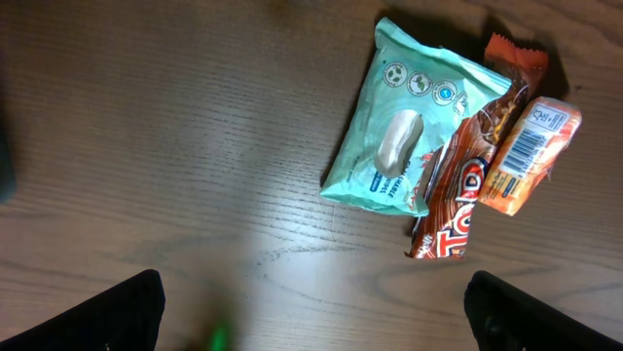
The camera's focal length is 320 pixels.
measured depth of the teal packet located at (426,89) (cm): 18
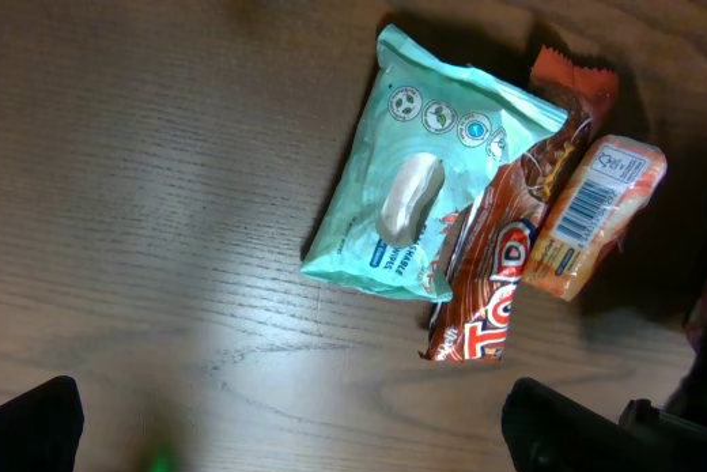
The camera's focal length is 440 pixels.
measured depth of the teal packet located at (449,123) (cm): 18
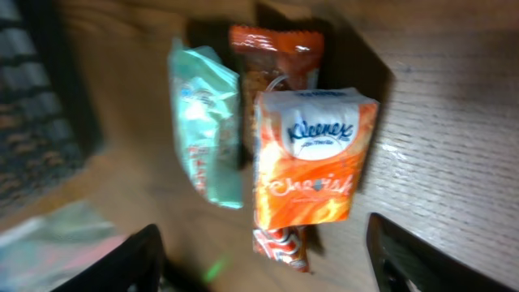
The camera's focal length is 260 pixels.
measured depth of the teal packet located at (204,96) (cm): 15
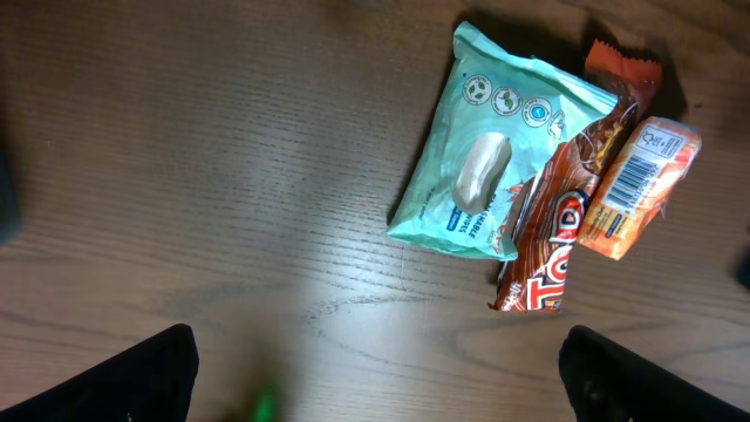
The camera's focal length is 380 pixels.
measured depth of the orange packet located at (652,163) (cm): 20
